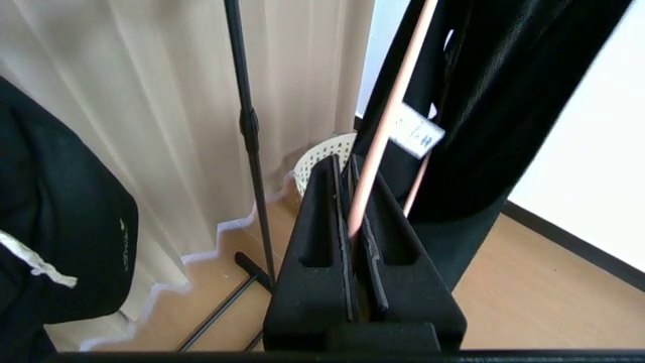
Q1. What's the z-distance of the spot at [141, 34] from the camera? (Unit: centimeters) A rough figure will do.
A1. About 59 cm

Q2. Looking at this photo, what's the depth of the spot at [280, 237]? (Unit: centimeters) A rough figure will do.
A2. About 134 cm

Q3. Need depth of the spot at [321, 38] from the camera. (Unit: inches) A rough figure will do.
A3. About 43 in

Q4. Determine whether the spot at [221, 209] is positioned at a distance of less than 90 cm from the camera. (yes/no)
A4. No

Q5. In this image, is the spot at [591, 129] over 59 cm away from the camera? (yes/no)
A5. Yes

